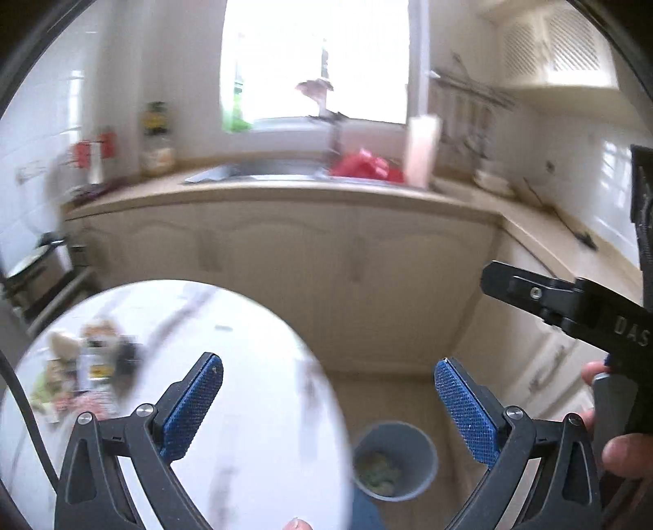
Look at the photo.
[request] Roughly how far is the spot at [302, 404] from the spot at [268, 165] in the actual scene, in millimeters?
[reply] 1100 millimeters
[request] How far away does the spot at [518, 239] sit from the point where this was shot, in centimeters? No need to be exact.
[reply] 57 centimeters
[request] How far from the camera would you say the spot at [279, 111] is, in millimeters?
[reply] 1059 millimeters
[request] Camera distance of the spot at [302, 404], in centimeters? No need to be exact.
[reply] 22 centimeters
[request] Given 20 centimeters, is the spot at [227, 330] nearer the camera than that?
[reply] no
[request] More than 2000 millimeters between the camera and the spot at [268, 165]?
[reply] no
